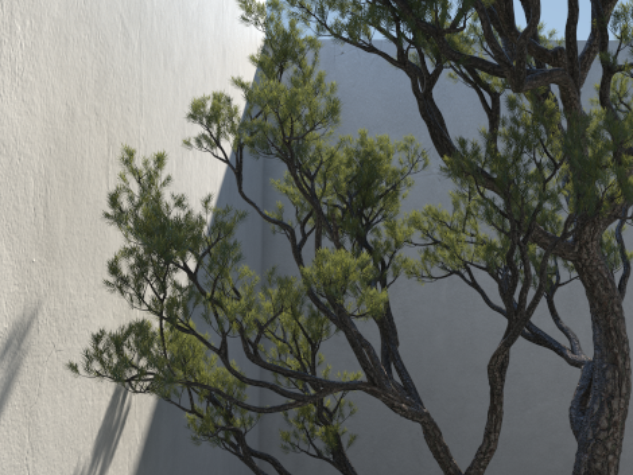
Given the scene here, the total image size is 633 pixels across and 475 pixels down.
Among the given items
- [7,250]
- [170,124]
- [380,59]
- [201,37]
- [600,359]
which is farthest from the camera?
[380,59]

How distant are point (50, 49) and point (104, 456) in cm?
137

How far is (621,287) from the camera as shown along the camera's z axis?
170 inches

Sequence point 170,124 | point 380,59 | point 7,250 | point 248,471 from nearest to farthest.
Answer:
point 7,250, point 170,124, point 248,471, point 380,59

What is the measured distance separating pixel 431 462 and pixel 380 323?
281 centimetres

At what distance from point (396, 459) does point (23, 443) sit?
158 inches

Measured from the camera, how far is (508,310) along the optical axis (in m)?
3.78

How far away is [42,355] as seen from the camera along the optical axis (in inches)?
136

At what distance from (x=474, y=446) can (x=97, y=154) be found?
374cm

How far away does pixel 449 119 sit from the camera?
7156mm

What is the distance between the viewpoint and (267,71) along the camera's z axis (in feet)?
14.0

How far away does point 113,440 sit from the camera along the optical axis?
4.15 m

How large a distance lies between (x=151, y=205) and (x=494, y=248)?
1117 mm

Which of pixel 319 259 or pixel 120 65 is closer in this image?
pixel 319 259

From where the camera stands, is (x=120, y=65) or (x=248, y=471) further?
(x=248, y=471)

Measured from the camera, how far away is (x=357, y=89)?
724cm

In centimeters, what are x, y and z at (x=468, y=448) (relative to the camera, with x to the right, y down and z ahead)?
(90, 126, 699)

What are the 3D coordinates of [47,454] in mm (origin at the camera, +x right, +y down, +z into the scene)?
(-780, 632, 3489)

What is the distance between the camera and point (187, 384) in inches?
133

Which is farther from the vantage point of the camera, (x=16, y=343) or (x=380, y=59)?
(x=380, y=59)

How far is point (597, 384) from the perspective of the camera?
4083 mm

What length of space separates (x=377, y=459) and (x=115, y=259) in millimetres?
3990

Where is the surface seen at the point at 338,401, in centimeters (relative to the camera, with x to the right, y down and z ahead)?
(8, 63, 452)
